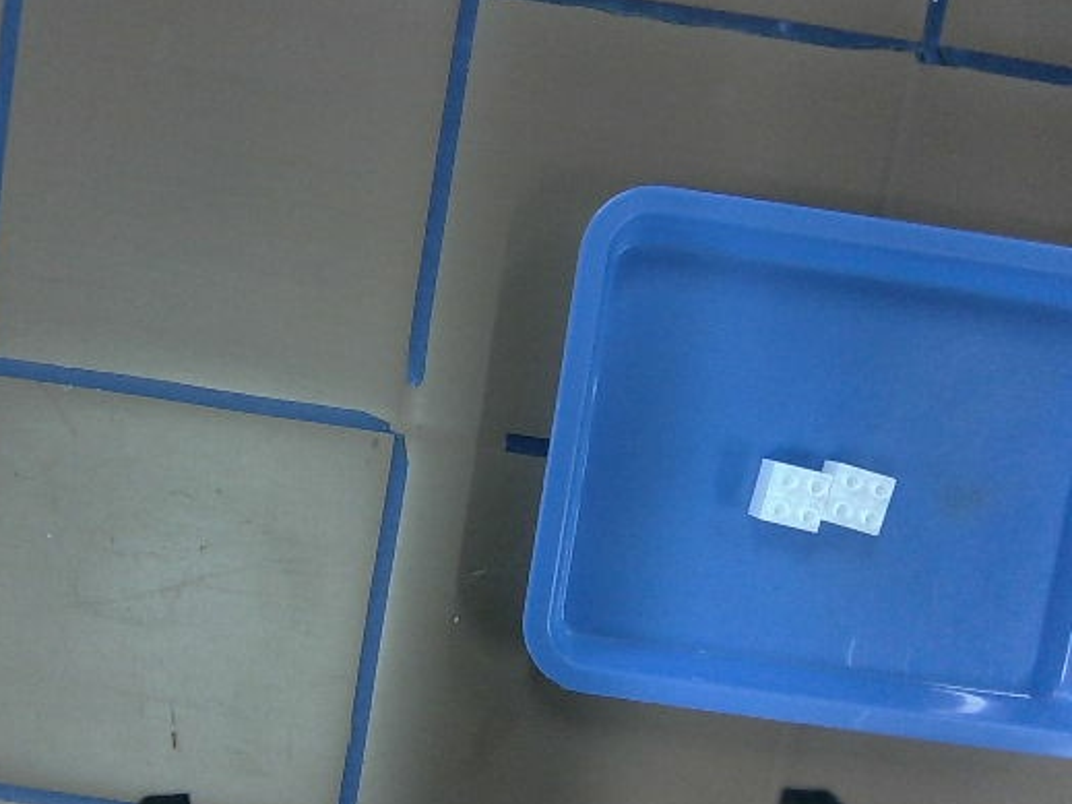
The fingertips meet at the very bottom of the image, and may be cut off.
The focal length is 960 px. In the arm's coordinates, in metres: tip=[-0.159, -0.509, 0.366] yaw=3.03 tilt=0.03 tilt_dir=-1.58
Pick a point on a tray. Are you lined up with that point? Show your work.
Tray: at (744, 331)
Going straight down, the gripper lands at: (441, 510)
Gap right in the image ≈ 0.165 m
Gap up in the image ≈ 0.096 m
Image right, in the arm's axes = (cos(yaw), sin(yaw)) = (cos(3.03), sin(3.03)) = (-0.994, 0.111)
Image up, in the arm's axes = (-sin(yaw), cos(yaw)) = (-0.111, -0.994)
Move = gap right · image right + gap up · image up = 0.165 · (-0.994, 0.111) + 0.096 · (-0.111, -0.994) = (-0.175, -0.077) m
Goal = tip + move = (-0.159, -0.509) + (-0.175, -0.077) = (-0.334, -0.586) m
Length of the move = √((-0.175)² + (-0.077)²) = 0.191 m
Lined up (within 0.02 m)? 0.191 ≥ 0.02, so no
